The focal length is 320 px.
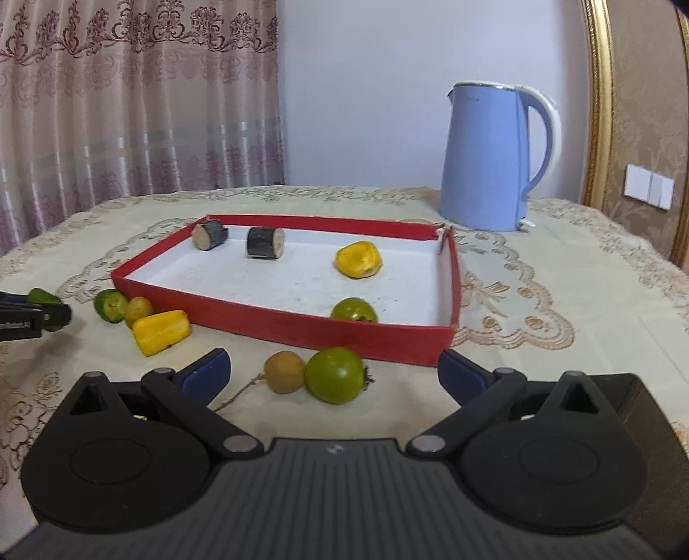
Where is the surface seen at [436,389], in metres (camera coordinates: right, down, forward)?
(0.063, 0.073, 0.186)

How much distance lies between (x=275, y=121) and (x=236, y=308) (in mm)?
1319

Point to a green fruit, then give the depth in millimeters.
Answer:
[354,310], 215 millimeters

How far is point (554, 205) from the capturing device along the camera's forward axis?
23.75 inches

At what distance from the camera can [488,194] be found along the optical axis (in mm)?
428

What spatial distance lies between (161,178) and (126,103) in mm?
321

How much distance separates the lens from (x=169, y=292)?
9.26 inches

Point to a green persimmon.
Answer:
(335, 375)

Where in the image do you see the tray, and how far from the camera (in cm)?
(302, 330), 21.2 cm

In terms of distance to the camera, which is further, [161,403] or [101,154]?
[101,154]

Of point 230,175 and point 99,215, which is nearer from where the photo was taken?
point 99,215

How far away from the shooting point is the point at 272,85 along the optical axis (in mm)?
1241

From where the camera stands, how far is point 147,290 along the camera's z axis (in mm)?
244

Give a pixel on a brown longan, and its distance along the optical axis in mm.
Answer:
[284,371], 179 mm

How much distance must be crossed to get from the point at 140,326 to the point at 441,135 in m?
1.091

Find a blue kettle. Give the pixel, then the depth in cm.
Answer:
(495,160), 40.7 cm

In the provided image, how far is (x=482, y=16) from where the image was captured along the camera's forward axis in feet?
2.318

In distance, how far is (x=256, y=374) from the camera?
0.659ft

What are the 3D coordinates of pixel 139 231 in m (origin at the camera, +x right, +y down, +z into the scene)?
(-0.337, -0.071, 0.479)

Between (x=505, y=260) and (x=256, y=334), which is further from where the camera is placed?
(x=505, y=260)

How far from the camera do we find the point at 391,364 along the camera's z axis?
20.8 centimetres

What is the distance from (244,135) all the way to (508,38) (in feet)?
3.575
